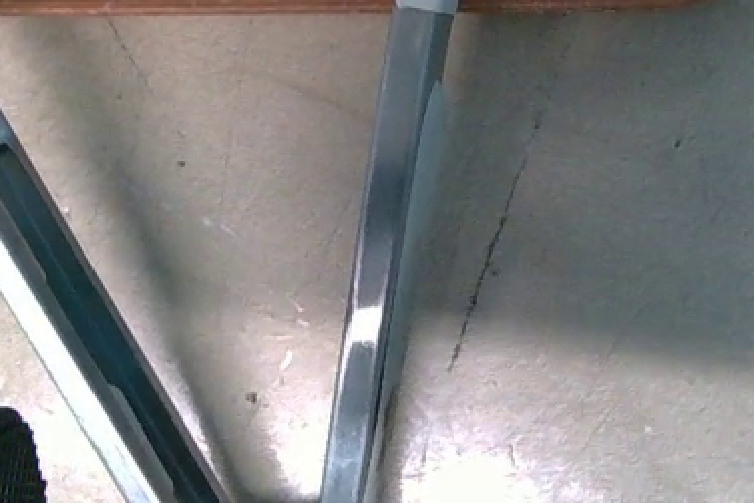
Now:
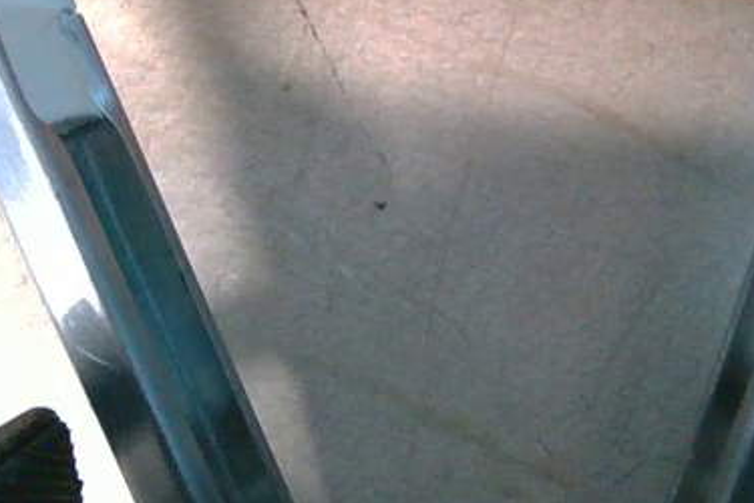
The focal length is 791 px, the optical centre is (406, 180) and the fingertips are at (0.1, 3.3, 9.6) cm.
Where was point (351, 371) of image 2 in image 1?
[176, 268]
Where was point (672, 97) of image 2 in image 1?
[347, 76]
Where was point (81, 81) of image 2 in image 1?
out of view
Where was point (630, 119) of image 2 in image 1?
[324, 93]
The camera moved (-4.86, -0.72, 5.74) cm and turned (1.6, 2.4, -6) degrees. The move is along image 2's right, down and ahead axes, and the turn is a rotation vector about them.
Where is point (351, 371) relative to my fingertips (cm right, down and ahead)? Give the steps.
Match in image 1: (176, 268)
Lens distortion: small
Without the rotation = (176, 268) rotated by (-1.6, -2.4, 6) degrees = (130, 265)
Shift in x = 130 − 351 = -221 px
Pixels from centre = 130 − 406 = -276 px
Depth = (focal length × move right − pixels from centre × move ahead) ÷ shift = (791 × (-4.86) − (-276) × 5.74) ÷ (-221) = (-3844.26 − (-1584.24)) ÷ (-221) = -2260.02 ÷ (-221) = 10.2 cm
Right of the camera = (x − centre x) × depth ÷ focal length = (351 − 406) × 10.2 ÷ 791 = -0.7 cm
Down from the camera = (y − centre y) × depth ÷ focal length = (371 − 180) × 10.2 ÷ 791 = 2.5 cm
Offset = (right, down, depth) − fingertips = (-0.7, 2.5, 10.2) − (0.1, 3.3, 9.6) = (-0.8, -0.8, 0.6) cm
Between the fingers? maybe
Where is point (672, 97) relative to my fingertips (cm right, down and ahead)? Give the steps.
Match in image 1: (347, 76)
Lens distortion: small
Without the rotation = (347, 76) rotated by (-1.6, -2.4, 6) degrees = (324, 91)
Shift in x = 324 − 672 = -348 px
Pixels from centre = 324 − 406 = -82 px
Depth = (focal length × move right − pixels from centre × move ahead) ÷ shift = (791 × (-4.86) − (-82) × 5.74) ÷ (-348) = (-3844.26 − (-470.68)) ÷ (-348) = -3373.58 ÷ (-348) = 9.7 cm
Right of the camera = (x − centre x) × depth ÷ focal length = (672 − 406) × 9.7 ÷ 791 = 3.3 cm
Down from the camera = (y − centre y) × depth ÷ focal length = (97 − 180) × 9.7 ÷ 791 = -1.0 cm
Offset = (right, down, depth) − fingertips = (3.3, -1.0, 9.7) − (0.1, 3.3, 9.6) = (3.2, -4.3, 0.1) cm
Between the fingers? no
